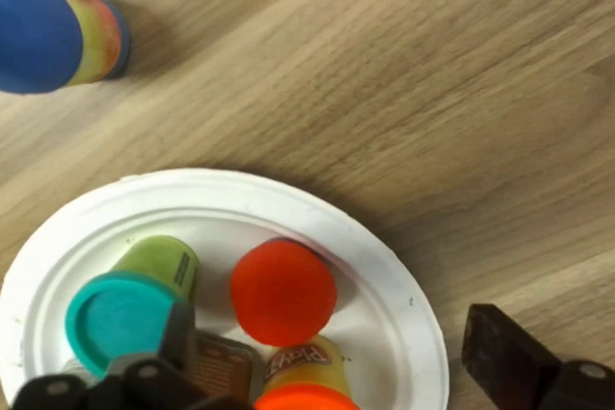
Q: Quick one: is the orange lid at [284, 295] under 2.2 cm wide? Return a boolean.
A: false
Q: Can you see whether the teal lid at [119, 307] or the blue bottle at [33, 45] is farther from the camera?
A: the teal lid
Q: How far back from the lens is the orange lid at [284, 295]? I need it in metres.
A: about 0.202 m
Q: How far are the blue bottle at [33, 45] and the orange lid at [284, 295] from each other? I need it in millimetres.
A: about 123 mm
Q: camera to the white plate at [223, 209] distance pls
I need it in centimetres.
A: about 20.7 cm
